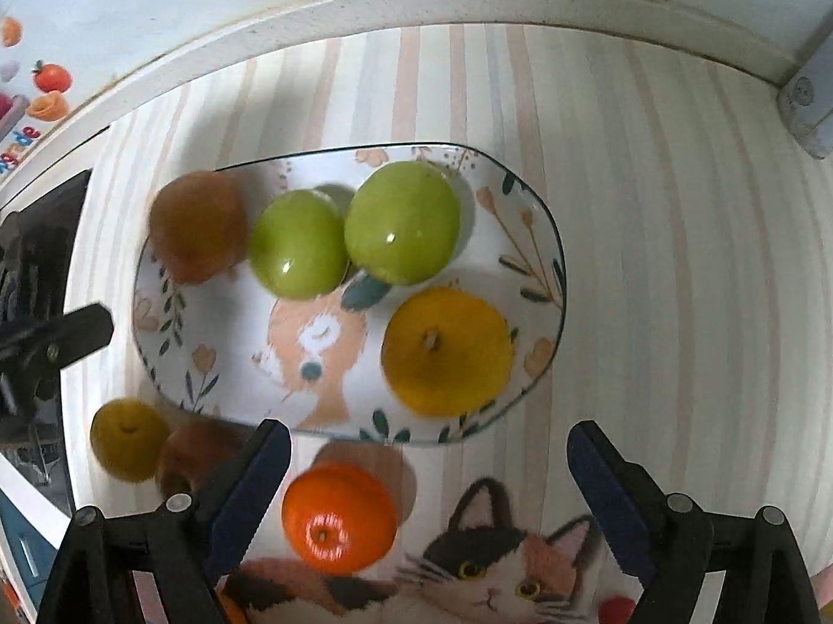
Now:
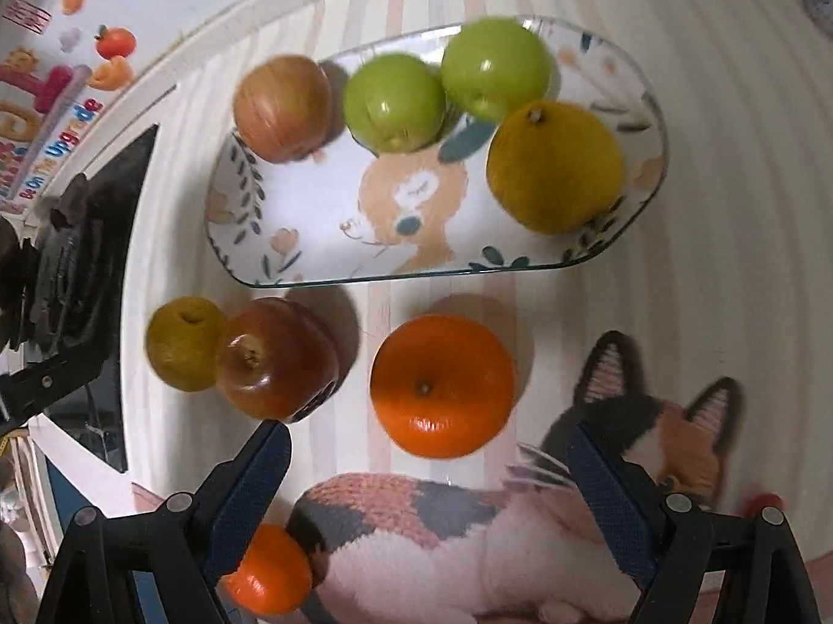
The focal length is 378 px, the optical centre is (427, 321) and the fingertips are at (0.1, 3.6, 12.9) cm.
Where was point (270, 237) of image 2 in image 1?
[191, 352]
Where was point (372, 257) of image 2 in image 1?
[279, 401]
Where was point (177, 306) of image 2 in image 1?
[115, 413]
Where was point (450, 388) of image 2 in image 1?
[342, 537]
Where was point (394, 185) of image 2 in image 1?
[300, 324]
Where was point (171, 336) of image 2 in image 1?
[112, 441]
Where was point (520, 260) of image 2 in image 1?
[402, 434]
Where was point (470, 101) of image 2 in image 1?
[372, 267]
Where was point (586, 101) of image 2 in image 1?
[495, 253]
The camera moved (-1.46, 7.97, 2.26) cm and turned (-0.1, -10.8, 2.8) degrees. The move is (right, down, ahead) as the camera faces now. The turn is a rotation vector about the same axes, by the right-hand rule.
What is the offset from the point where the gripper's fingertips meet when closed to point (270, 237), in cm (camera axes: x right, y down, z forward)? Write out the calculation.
In image 1: (191, 352)
Lens distortion: too large to triangulate
Depth ≈ 22.1 cm
Right of the camera ≈ -10.0 cm
Down from the camera ≈ -5.3 cm
From the fingertips = (right, down, depth) - fingertips = (-10.0, -5.3, 22.1) - (0.1, 3.6, 12.9) = (-10.1, -8.9, 9.2) cm
Between the fingers? no
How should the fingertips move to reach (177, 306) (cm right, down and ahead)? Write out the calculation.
In image 1: (115, 413)
Lens distortion: too large to triangulate
Depth ≈ 19.2 cm
Right of the camera ≈ -15.1 cm
Down from the camera ≈ -0.9 cm
From the fingertips = (right, down, depth) - fingertips = (-15.1, -0.9, 19.2) - (0.1, 3.6, 12.9) = (-15.2, -4.5, 6.3) cm
Between the fingers? no
